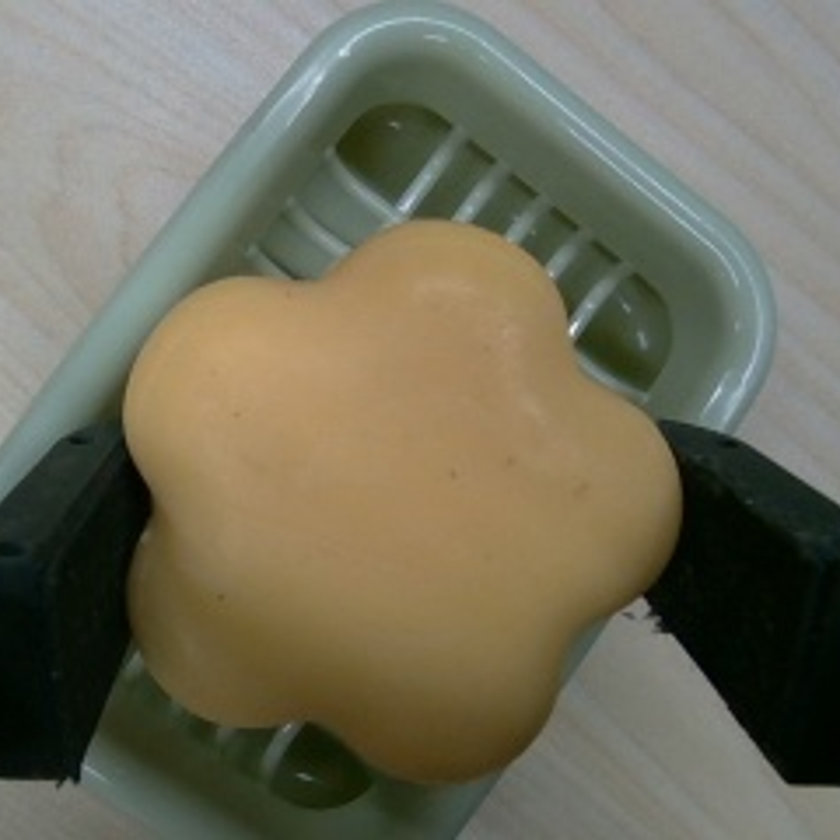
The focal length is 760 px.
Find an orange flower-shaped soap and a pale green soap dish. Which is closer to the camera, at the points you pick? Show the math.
Orange flower-shaped soap: pixel (414, 491), depth ~ 7.4 cm
Pale green soap dish: pixel (414, 124), depth ~ 12.4 cm
Comparison: 7.4 < 12.4
Closer: orange flower-shaped soap
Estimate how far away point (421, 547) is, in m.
0.074
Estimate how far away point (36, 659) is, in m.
0.067
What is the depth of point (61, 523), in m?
0.071
